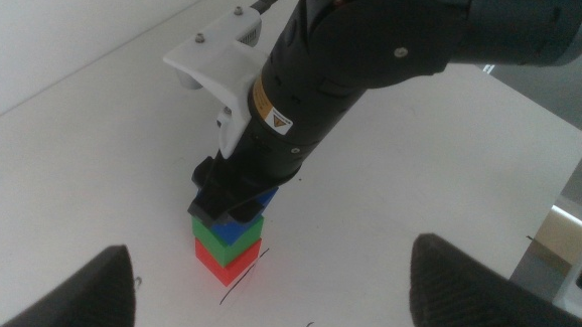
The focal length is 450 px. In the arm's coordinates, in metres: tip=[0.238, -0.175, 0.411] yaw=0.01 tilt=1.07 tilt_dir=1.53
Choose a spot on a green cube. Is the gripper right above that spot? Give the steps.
Green cube: at (229, 251)
Spot straight below the gripper: below the image
Gap right in the image ≈ -0.017 m
Gap up in the image ≈ 0.152 m
Image right, in the arm's axes = (cos(yaw), sin(yaw)) = (cos(0.01), sin(0.01)) = (1.000, 0.010)
Image up, in the arm's axes = (-sin(yaw), cos(yaw)) = (-0.010, 1.000)
Move = gap right * image right + gap up * image up = -0.017 * (1.000, 0.010) + 0.152 * (-0.010, 1.000) = (-0.019, 0.152) m
Goal = tip + move = (0.238, -0.175) + (-0.019, 0.152) = (0.219, -0.023) m
Distance to move = sqrt((-0.019)^2 + 0.152^2) = 0.153 m
Lined up (within 0.02 m)? 0.153 >= 0.02, so no
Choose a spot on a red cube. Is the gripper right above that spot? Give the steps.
Red cube: at (228, 274)
Spot straight below the gripper: below the image
Gap right in the image ≈ -0.018 m
Gap up in the image ≈ 0.155 m
Image right, in the arm's axes = (cos(yaw), sin(yaw)) = (cos(0.01), sin(0.01)) = (1.000, 0.010)
Image up, in the arm's axes = (-sin(yaw), cos(yaw)) = (-0.010, 1.000)
Move = gap right * image right + gap up * image up = -0.018 * (1.000, 0.010) + 0.155 * (-0.010, 1.000) = (-0.020, 0.155) m
Goal = tip + move = (0.238, -0.175) + (-0.020, 0.155) = (0.218, -0.020) m
Distance to move = sqrt((-0.020)^2 + 0.155^2) = 0.156 m
Lined up (within 0.02 m)? 0.156 >= 0.02, so no
